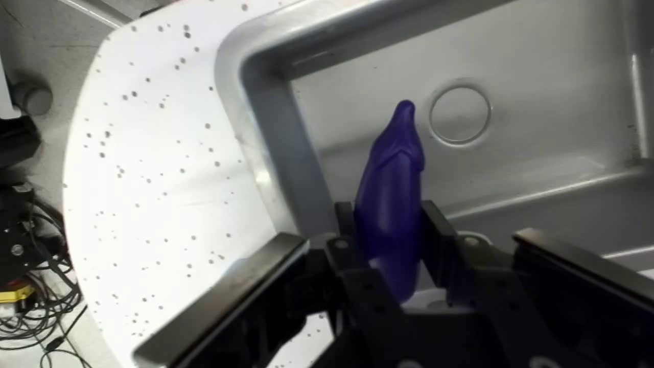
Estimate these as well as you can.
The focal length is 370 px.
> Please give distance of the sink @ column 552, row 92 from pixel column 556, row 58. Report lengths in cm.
2.1
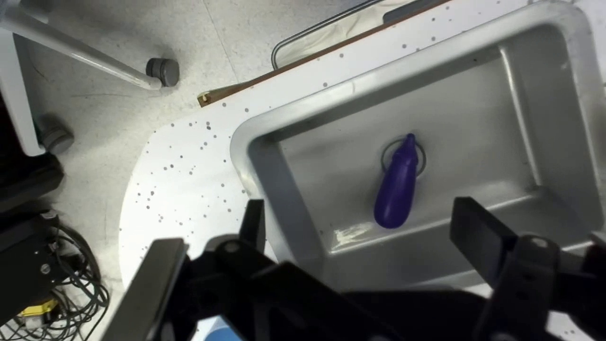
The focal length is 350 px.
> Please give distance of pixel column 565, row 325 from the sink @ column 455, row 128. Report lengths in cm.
16.9
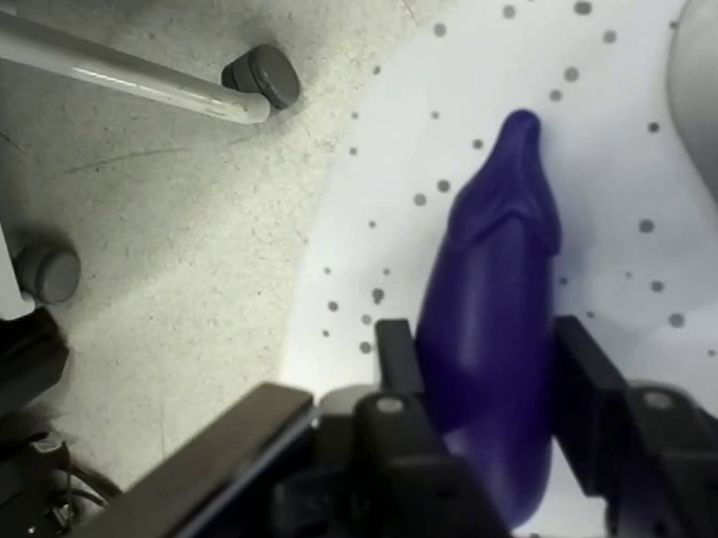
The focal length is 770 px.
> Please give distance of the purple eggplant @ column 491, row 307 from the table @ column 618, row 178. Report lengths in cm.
4.2
